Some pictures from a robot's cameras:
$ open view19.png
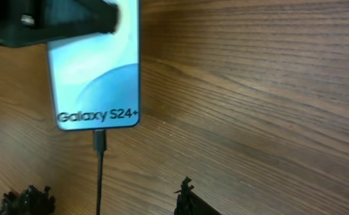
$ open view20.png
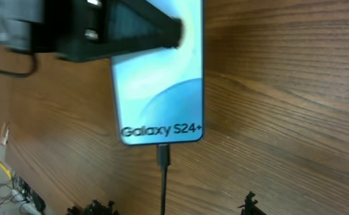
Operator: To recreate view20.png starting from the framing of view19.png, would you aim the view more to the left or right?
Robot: left
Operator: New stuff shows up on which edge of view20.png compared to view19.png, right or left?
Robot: left
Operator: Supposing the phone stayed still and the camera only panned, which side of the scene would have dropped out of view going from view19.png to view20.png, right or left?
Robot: right
